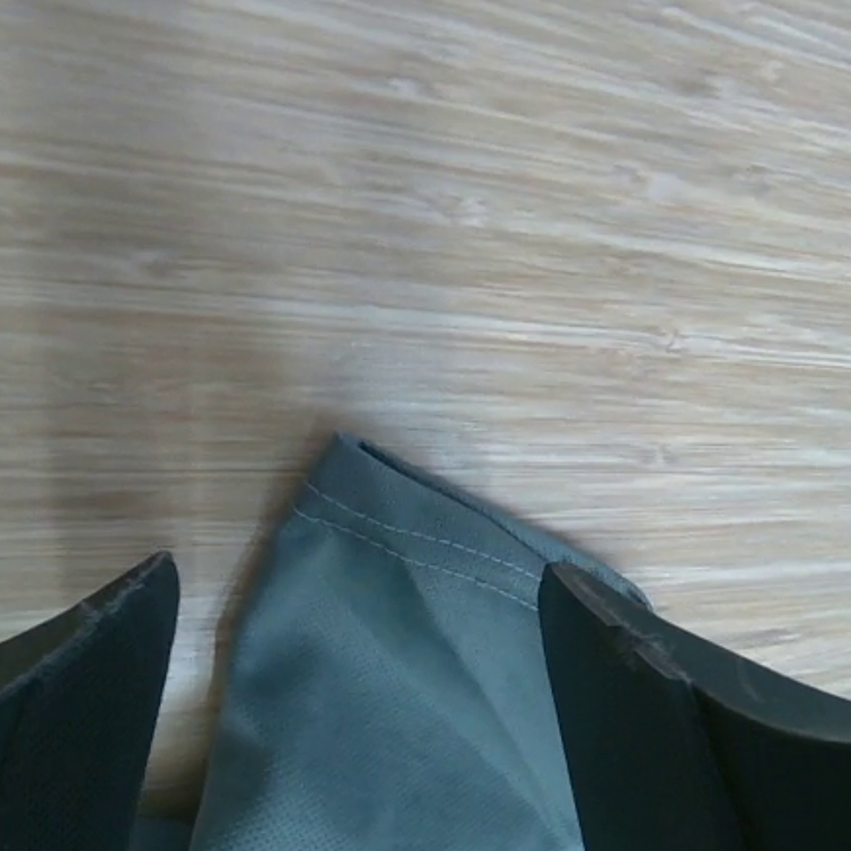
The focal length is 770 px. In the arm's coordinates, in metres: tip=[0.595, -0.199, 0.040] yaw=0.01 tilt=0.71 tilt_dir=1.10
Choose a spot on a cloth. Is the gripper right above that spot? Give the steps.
Cloth: pixel (386, 801)
Spot straight below the gripper: (334, 539)
Offset right in the image ≈ 0.009 m
Offset up in the image ≈ -0.064 m
Image right, in the arm's axes = (cos(yaw), sin(yaw)) = (cos(0.01), sin(0.01)) = (1.000, 0.010)
Image up, in the arm's axes = (-sin(yaw), cos(yaw)) = (-0.010, 1.000)
Move = offset right * image right + offset up * image up = 0.009 * (1.000, 0.010) + (-0.064) * (-0.010, 1.000) = (0.010, -0.064) m
New position = tip + move = (0.595, -0.199) + (0.010, -0.064) = (0.605, -0.263) m
Distance to move = sqrt(0.010^2 + (-0.064)^2) = 0.065 m
Lined up (within 0.02 m)? 0.065 >= 0.02, so no
